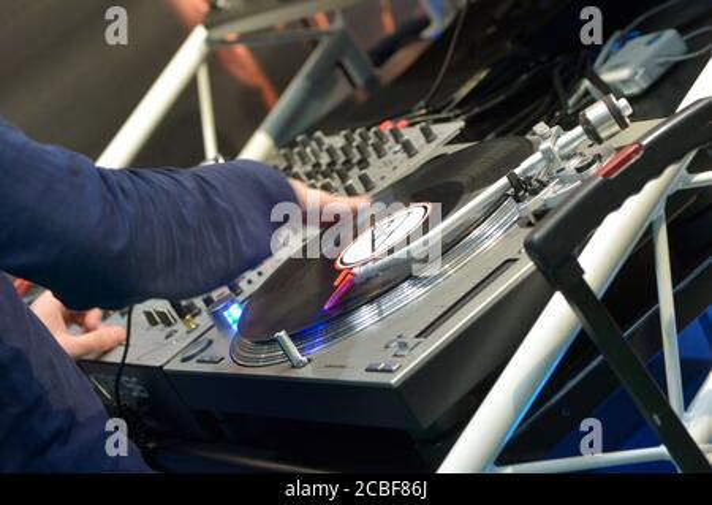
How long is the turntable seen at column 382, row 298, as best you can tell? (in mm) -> I'd guess 451mm.
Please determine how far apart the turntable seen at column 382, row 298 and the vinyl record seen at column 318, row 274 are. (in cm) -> Around 11.9cm.
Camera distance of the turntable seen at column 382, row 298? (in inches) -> About 41.2in.
